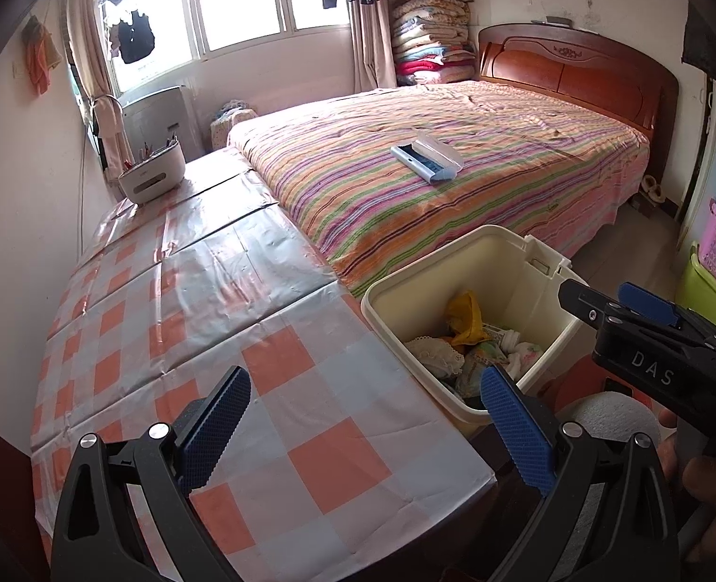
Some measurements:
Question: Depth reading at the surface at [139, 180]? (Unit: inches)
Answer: 23.4 in.

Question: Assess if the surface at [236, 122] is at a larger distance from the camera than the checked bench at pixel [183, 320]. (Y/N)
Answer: Y.

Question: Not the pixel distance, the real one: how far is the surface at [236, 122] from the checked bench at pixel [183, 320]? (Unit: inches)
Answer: 85.0 in.

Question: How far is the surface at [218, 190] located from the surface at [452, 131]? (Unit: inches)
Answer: 23.6 in.

